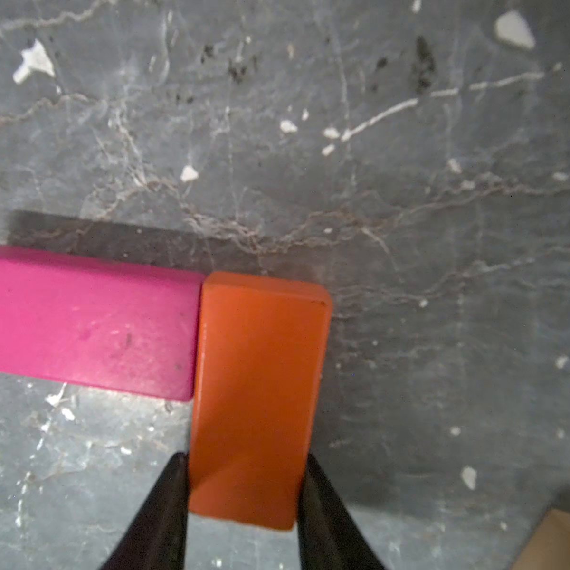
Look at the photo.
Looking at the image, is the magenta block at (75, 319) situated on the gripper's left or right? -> Left, no doubt.
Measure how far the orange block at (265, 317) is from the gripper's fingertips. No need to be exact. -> It measures 2 inches.
